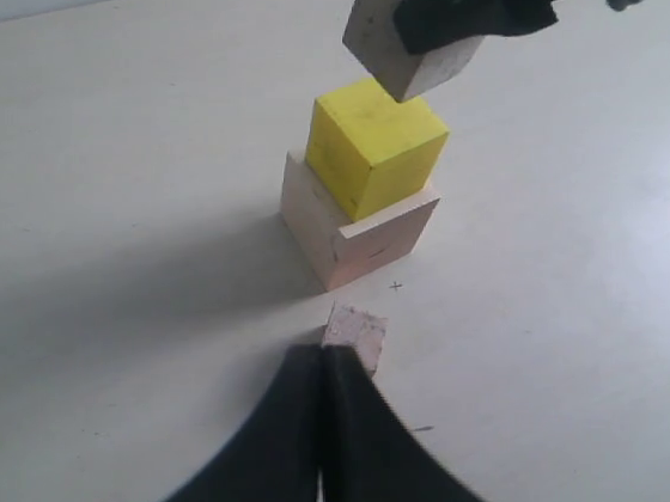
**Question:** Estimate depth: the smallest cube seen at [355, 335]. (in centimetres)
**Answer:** 38.7

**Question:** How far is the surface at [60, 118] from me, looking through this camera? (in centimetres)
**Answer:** 48.7

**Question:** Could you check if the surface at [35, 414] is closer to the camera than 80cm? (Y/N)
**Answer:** Y.

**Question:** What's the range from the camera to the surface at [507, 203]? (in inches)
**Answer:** 20.2

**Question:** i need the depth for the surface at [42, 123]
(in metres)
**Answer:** 0.482

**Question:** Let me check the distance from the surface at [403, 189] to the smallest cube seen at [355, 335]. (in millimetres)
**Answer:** 100

